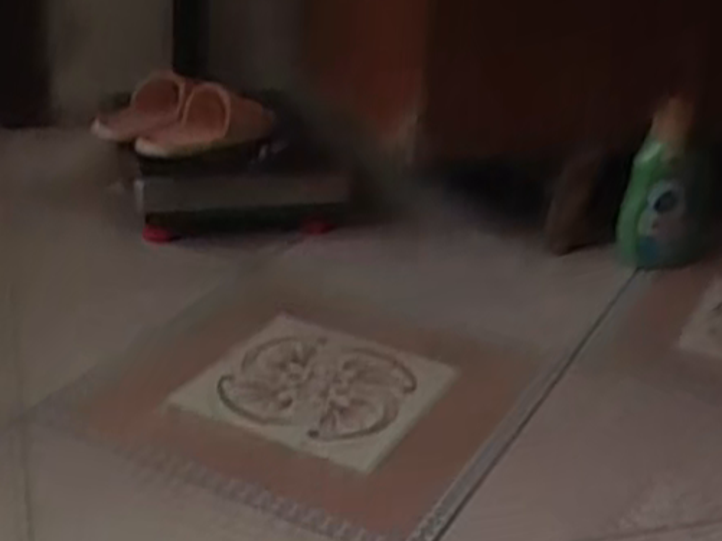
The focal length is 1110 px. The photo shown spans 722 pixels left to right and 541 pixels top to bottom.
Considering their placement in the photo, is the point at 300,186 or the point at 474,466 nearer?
the point at 474,466

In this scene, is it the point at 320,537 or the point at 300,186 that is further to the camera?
the point at 300,186

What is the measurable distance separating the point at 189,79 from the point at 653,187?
0.634m

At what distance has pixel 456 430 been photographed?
1264 millimetres

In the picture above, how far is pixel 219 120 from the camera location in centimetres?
156.3

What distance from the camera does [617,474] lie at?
41.31 inches

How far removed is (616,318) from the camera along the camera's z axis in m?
1.369

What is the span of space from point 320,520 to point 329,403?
0.206 meters

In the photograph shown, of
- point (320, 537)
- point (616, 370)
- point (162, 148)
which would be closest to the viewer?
point (320, 537)

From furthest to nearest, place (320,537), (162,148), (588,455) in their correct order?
(162,148) > (588,455) > (320,537)

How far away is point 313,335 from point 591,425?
33.5 centimetres

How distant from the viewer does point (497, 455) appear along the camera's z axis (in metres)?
1.039

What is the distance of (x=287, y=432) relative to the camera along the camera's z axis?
109.4 cm

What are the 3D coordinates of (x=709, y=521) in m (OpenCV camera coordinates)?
(0.316, 0.228, 1.001)

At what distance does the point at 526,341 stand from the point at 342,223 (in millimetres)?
338

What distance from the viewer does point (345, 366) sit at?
3.964ft

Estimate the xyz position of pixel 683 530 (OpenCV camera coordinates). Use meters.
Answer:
(0.289, 0.233, 0.990)

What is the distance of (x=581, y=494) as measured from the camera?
1.018m

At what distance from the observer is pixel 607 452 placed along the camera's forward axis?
42.76 inches

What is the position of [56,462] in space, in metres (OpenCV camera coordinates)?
(-0.284, 0.179, 1.027)

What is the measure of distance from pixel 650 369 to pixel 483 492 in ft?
1.188

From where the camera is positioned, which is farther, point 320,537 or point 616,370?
point 616,370
